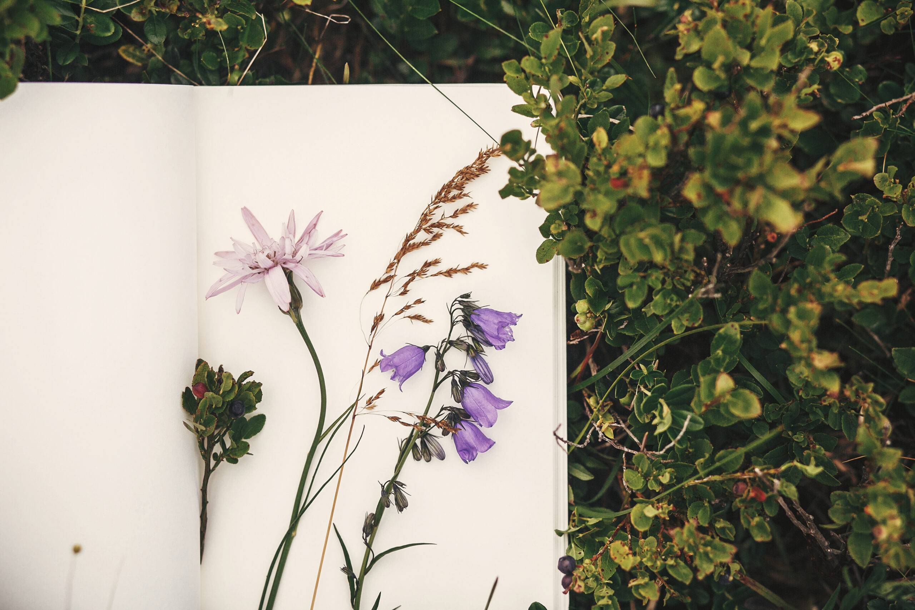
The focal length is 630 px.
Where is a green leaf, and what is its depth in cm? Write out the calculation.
Position in the image: (348, 564)
Edges: (335, 523), (354, 598)
Size in pixels = sqrt((354 - 335)^2 + (598 - 523)^2) = 77 px
Real size ≈ 3.2 cm
Distance from the camera = focal length * real size / size in pixels = 630 * 3.2 / 77 = 26.2 cm
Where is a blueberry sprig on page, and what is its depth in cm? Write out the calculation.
Position in the image: (221, 421)
Edges: (201, 560), (227, 371)
Size in pixels = sqrt((227 - 201)^2 + (560 - 371)^2) = 191 px
Real size ≈ 7.8 cm
Distance from the camera = focal length * real size / size in pixels = 630 * 7.8 / 191 = 25.7 cm
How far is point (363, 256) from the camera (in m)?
0.269
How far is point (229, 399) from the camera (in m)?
0.255
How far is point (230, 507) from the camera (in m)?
0.266
